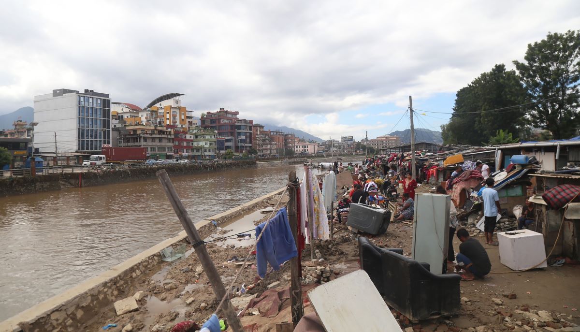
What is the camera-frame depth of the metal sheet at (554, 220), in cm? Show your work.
Opposite edges: (553, 209), (553, 231)
Physical size across the view ≈ 39.5 cm
Apparent size = 231 - 209 = 22 px
Focal length ≈ 310 px
Depth = focal length · physical size / apparent size = 310 · 39.5 / 22 = 556.6 cm
